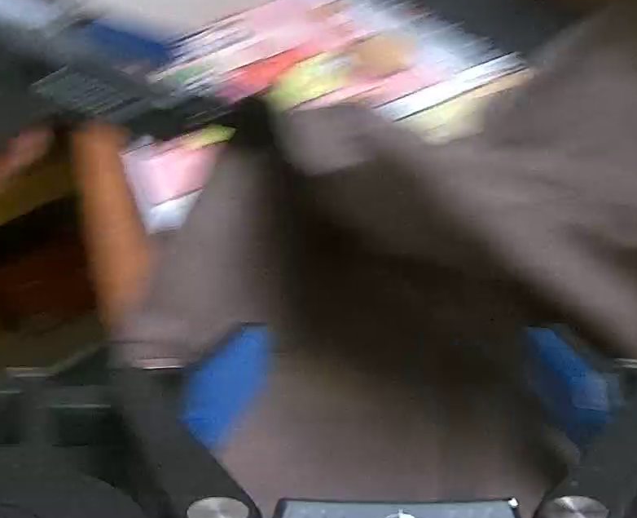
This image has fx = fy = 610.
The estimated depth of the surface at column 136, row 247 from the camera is 36.0 centimeters.
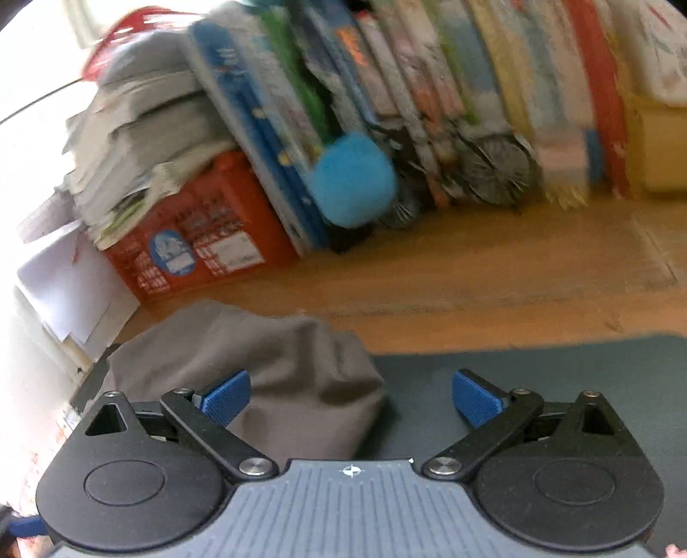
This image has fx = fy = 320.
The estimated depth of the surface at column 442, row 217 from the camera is 28.7 centimeters.
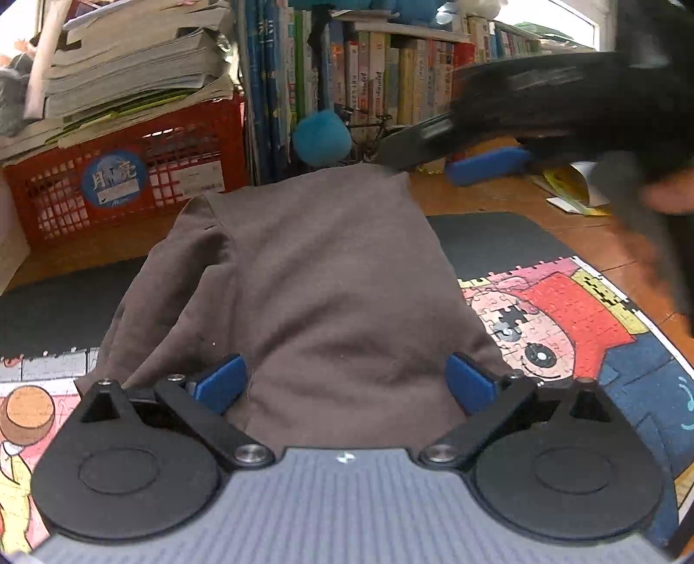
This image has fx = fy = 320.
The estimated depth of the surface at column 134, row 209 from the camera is 35.8 centimeters.
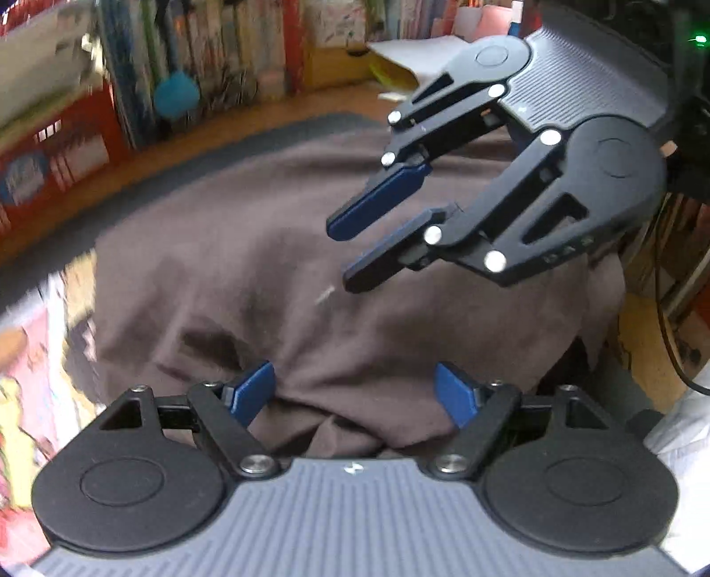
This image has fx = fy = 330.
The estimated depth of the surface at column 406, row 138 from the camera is 14.6 centimeters.
